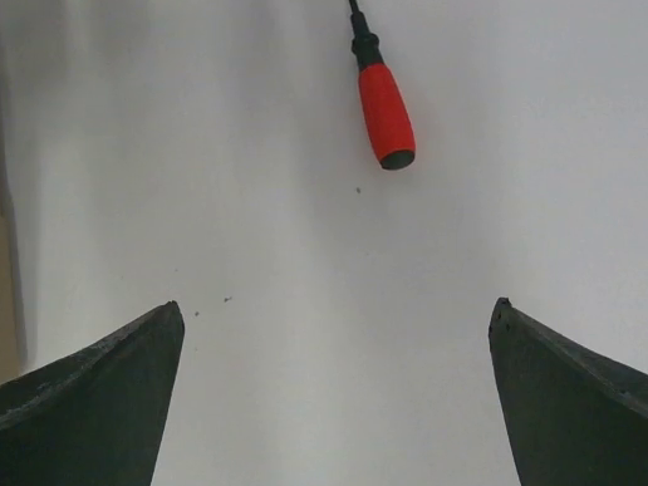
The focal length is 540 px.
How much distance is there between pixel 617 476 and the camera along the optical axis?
0.081 meters

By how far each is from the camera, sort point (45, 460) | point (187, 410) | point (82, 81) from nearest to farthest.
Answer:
point (45, 460)
point (187, 410)
point (82, 81)

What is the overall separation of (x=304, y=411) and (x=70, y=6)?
0.984ft

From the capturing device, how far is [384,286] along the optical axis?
27.7cm

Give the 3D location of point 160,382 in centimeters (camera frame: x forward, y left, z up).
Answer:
(13.3, 4.0, -3.4)

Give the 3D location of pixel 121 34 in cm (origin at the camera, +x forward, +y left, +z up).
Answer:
(34.9, 12.8, 13.2)

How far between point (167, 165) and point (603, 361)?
0.877 feet

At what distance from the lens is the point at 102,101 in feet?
1.103

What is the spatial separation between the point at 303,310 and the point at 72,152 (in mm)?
172

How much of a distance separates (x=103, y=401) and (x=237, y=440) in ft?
0.599

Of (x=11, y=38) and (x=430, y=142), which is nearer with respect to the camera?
(x=430, y=142)

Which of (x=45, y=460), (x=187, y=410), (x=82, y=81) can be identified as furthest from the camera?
(x=82, y=81)

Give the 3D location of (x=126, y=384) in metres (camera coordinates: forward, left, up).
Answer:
(0.111, 0.040, -0.029)

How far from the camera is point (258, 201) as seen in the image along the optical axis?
0.990 feet

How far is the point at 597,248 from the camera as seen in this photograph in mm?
267

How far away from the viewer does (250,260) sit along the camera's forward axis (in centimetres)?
29.3

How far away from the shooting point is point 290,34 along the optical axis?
331 millimetres

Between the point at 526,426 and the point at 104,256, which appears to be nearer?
the point at 526,426

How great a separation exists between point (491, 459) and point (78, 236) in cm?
25.1

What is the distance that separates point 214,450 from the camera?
0.885 ft

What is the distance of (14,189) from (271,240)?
0.533 feet

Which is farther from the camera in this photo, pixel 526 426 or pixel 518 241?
pixel 518 241

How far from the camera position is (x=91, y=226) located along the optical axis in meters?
0.313
